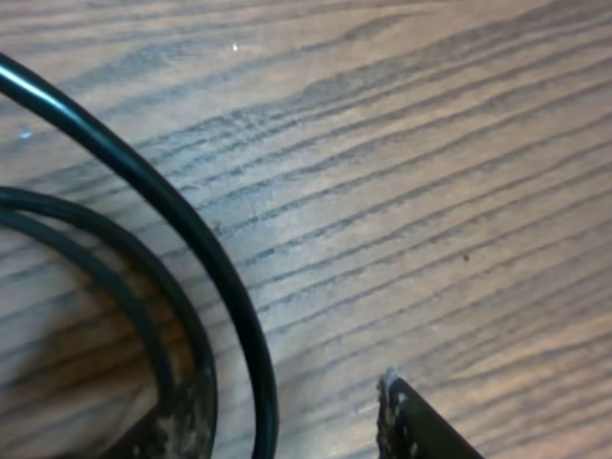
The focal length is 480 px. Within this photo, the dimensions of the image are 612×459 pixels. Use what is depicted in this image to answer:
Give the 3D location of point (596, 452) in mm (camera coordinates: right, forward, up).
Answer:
(102, 167, -78)

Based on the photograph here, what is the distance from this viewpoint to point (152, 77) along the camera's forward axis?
134 mm

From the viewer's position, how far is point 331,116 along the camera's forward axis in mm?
149

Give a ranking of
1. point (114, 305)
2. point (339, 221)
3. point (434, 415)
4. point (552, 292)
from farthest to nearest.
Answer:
point (552, 292) → point (339, 221) → point (114, 305) → point (434, 415)

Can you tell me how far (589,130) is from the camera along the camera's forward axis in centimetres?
18.0

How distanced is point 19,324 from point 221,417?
0.187 ft

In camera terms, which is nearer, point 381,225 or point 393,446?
point 393,446

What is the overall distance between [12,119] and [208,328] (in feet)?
0.245

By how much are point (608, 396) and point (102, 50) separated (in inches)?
7.94

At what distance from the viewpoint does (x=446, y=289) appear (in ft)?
0.509

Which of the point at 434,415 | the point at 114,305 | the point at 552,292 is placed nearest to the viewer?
the point at 434,415

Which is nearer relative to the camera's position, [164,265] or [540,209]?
[164,265]

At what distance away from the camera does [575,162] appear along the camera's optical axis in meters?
0.177

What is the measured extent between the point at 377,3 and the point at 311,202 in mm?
71

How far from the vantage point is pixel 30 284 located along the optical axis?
12.0cm

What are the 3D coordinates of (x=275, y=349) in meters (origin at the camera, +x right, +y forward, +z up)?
(-0.009, 0.137, -0.034)

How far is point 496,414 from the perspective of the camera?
156mm

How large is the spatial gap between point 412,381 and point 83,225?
0.106 meters

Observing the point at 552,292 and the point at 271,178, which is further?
the point at 552,292

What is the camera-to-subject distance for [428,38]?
163 millimetres

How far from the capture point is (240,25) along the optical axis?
0.143 metres

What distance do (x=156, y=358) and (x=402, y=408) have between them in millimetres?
73

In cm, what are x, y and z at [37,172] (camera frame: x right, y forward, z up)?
(-7.0, 12.3, 1.5)
